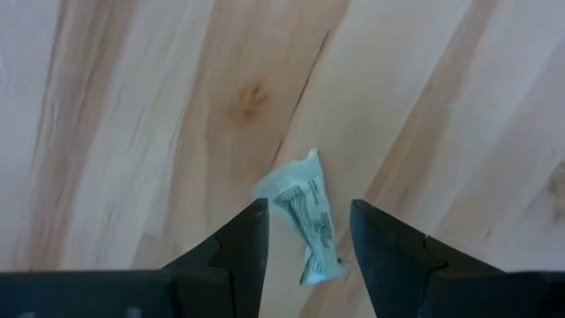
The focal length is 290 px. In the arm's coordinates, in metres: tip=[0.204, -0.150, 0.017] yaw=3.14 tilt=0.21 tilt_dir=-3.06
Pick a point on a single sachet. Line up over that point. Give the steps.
Single sachet: at (305, 228)
Going straight down, the gripper lands at: (301, 195)
Error right in the image ≈ 0.002 m
Error up in the image ≈ -0.017 m
Image right, in the arm's axes = (cos(yaw), sin(yaw)) = (cos(3.14), sin(3.14)) = (-1.000, 0.002)
Image up, in the arm's axes = (-sin(yaw), cos(yaw)) = (-0.002, -1.000)
Move = error right × image right + error up × image up = 0.002 × (-1.000, 0.002) + (-0.017) × (-0.002, -1.000) = (-0.002, 0.017) m
New position = tip + move = (0.204, -0.150) + (-0.002, 0.017) = (0.202, -0.133) m
Distance to move = √((-0.002)² + 0.017²) = 0.017 m
Lined up already (within 0.02 m)? 0.017 < 0.02, so yes
